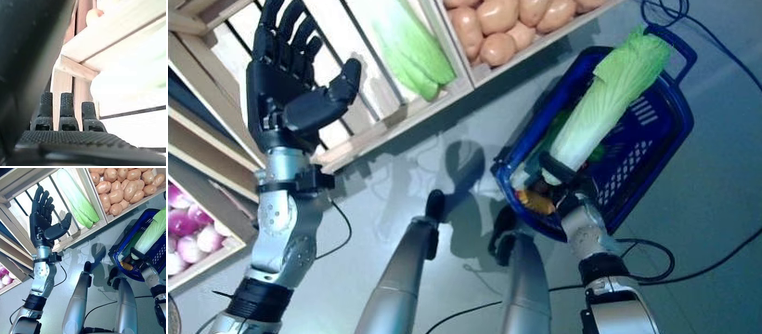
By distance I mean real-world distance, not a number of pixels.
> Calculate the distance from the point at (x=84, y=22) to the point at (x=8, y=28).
approx 53.2 centimetres
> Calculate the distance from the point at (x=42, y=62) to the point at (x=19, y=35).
approx 1.3 centimetres
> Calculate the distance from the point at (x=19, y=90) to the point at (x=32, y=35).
approx 2.2 centimetres
